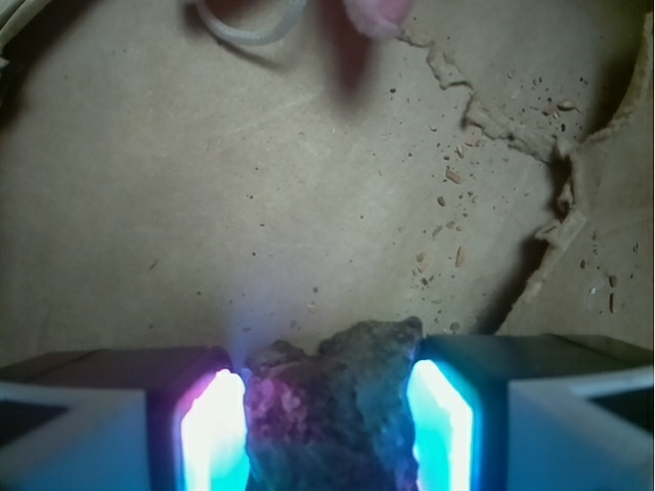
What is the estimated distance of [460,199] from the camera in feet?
0.23

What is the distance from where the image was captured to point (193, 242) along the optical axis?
6.3 cm

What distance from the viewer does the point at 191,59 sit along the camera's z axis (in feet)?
0.20

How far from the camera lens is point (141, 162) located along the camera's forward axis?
6.1 cm

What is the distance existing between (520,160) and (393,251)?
0.03m

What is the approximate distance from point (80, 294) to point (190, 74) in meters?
0.05

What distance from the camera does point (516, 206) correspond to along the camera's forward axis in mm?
70

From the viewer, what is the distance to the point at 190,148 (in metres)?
0.06

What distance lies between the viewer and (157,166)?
0.06m

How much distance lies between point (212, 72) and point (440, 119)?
0.151 ft

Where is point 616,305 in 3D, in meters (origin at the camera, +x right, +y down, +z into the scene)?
(0.072, 0.013, 0.073)

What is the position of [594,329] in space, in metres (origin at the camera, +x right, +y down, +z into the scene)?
(0.065, 0.018, 0.072)

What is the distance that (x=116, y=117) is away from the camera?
0.195ft

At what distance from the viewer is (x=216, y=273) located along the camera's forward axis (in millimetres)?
64

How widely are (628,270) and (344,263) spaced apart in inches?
2.73

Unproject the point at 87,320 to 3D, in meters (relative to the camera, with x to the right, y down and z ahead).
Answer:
(-0.042, 0.013, 0.061)

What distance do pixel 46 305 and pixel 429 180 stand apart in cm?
7.8
